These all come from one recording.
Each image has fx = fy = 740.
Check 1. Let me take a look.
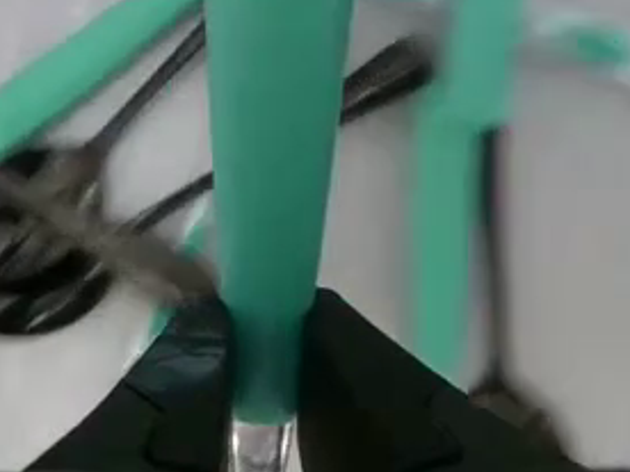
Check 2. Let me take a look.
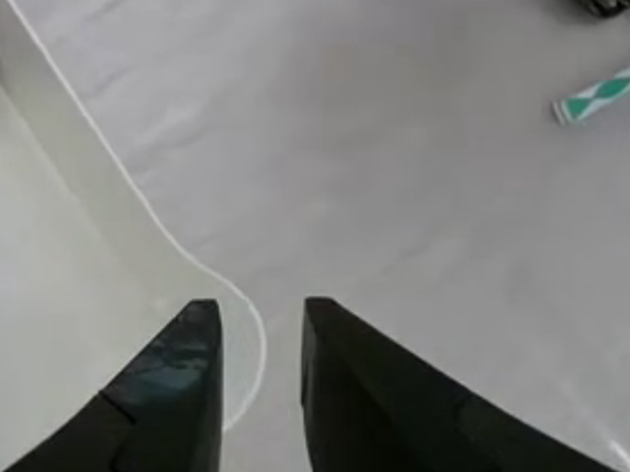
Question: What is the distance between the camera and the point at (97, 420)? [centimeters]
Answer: About 6.6 centimetres.

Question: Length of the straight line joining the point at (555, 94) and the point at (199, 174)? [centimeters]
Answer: About 17.7 centimetres.

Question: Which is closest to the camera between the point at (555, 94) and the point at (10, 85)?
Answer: The point at (10, 85).

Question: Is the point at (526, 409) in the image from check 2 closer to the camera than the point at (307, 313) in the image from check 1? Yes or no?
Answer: No.

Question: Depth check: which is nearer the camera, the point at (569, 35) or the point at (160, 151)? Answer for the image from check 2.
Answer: The point at (160, 151).

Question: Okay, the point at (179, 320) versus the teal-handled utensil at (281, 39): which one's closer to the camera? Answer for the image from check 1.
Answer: The teal-handled utensil at (281, 39).

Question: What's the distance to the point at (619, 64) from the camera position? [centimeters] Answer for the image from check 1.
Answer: About 24.5 centimetres.

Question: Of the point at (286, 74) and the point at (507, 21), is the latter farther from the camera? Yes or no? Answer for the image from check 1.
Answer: Yes.

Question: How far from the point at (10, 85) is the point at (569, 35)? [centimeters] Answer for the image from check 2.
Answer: About 25.6 centimetres.

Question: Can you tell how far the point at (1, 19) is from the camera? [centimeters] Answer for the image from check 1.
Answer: About 23.7 centimetres.

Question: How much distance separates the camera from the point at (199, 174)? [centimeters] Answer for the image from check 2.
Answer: About 27.6 centimetres.

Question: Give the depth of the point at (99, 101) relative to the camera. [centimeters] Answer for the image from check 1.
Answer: About 23.9 centimetres.

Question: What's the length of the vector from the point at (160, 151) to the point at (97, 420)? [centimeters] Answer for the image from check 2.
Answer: About 21.3 centimetres.

